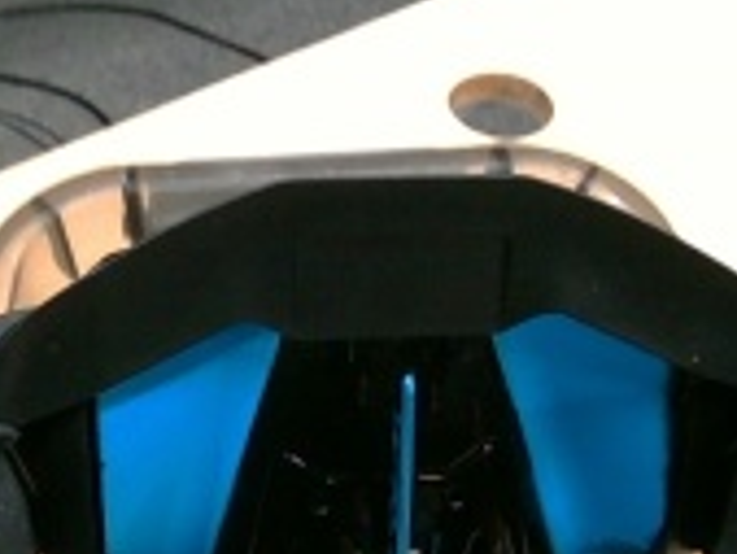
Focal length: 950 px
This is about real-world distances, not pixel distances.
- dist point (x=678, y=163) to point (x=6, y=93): 118.8 cm
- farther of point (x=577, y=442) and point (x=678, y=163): point (x=678, y=163)
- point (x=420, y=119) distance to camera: 45.0 cm
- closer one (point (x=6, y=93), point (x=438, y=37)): point (x=438, y=37)
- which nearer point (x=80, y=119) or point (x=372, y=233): point (x=372, y=233)
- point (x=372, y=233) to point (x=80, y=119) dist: 137.0 cm
